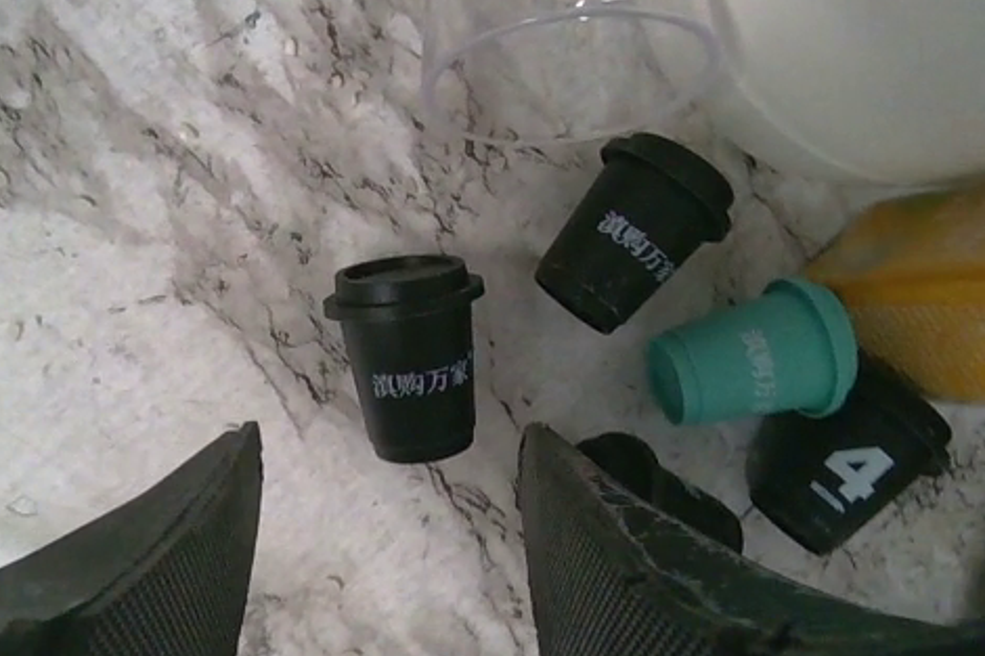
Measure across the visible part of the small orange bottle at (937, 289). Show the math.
Actual size ~ 5.0 cm
Endpoints: (937, 193), (937, 397)
Size in pixels = 397 - 193 = 204 px
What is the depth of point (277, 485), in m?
0.202
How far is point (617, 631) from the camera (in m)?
0.079
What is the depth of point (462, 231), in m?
0.210
